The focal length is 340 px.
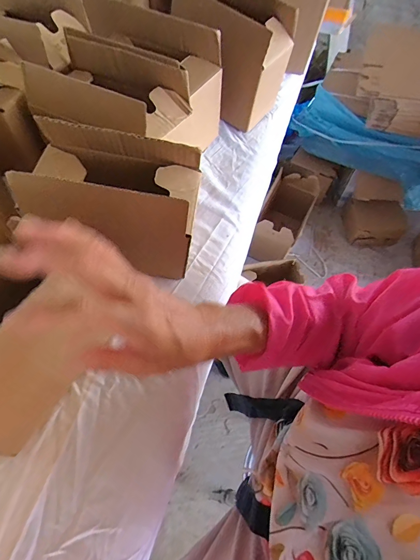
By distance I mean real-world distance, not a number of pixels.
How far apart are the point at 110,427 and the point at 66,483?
0.208 ft

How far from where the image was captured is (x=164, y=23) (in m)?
0.46

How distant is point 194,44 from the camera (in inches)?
18.28

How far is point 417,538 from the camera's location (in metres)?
0.19

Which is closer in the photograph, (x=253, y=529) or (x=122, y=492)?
(x=122, y=492)

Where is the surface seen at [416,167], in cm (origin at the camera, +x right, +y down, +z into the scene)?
(67.7, -36.8, 110.7)

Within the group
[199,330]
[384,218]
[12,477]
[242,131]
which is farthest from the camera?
[384,218]

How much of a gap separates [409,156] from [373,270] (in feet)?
1.60

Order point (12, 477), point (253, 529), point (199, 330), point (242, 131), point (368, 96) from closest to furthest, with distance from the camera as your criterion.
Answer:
point (199, 330) → point (12, 477) → point (253, 529) → point (242, 131) → point (368, 96)

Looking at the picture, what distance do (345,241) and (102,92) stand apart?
47.64 inches

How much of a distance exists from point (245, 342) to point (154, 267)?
0.21m

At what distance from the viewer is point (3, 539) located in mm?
320

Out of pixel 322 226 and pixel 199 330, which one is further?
pixel 322 226

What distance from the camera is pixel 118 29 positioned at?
494 mm

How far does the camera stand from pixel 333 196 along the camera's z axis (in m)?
1.41

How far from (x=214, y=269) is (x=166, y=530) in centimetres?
77.4

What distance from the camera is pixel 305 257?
1300 mm

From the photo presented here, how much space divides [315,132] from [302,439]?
110.5cm

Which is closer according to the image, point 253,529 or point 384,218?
point 253,529

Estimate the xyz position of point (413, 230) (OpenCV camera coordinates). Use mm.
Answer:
(810, -199, 1345)

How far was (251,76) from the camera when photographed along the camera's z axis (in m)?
0.51

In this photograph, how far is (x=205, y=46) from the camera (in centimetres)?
45.9

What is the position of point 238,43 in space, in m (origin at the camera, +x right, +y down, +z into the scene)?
(0.041, -0.335, 0.478)
